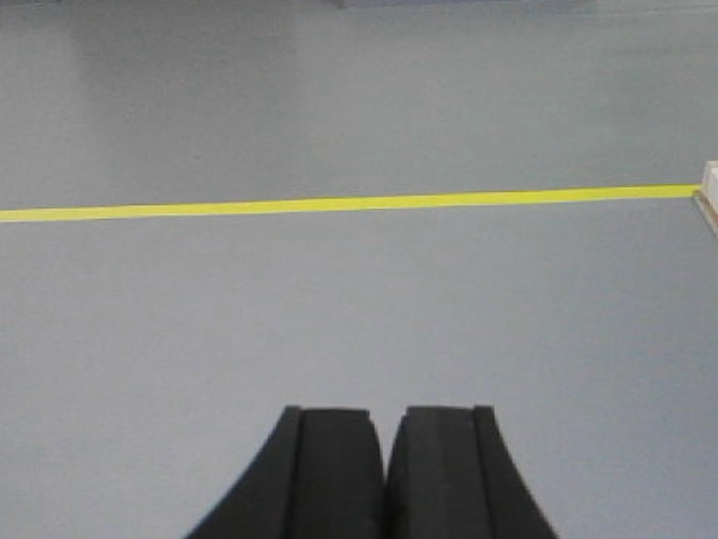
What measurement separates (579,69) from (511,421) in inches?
58.06

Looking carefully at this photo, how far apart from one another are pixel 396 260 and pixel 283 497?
158.0 centimetres

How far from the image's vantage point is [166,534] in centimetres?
117.6

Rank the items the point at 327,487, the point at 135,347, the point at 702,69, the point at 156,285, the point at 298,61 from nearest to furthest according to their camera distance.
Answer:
1. the point at 327,487
2. the point at 135,347
3. the point at 156,285
4. the point at 702,69
5. the point at 298,61

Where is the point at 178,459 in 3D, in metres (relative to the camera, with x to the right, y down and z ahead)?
(-0.281, 0.296, 1.290)

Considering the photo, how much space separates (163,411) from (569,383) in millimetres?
680

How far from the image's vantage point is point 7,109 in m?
2.482

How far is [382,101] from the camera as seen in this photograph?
2.350m

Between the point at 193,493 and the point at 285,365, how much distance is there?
292 mm

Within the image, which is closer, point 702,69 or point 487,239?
point 487,239

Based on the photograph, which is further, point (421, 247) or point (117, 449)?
point (421, 247)

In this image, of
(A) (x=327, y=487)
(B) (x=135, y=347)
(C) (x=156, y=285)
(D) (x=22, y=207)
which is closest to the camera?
(A) (x=327, y=487)

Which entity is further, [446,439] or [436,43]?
[436,43]

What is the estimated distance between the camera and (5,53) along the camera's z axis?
2.875 meters

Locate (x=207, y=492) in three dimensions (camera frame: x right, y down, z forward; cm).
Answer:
(-22.4, 33.1, 122.9)

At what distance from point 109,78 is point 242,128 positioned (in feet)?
2.110

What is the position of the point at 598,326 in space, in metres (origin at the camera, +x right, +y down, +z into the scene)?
(0.436, 0.103, 1.467)

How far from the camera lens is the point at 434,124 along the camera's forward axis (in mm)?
2202

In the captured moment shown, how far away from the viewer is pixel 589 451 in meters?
1.235

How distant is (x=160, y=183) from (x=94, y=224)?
21.2 centimetres

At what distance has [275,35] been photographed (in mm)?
2848

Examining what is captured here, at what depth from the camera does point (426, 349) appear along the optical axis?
1453 millimetres

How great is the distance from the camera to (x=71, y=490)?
1.261 m
